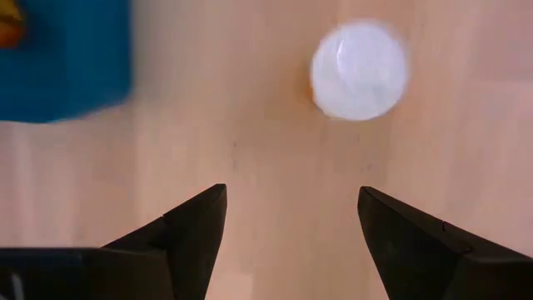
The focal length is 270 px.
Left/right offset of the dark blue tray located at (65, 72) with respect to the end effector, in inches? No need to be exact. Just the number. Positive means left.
6

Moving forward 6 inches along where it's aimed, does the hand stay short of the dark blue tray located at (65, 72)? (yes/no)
No.

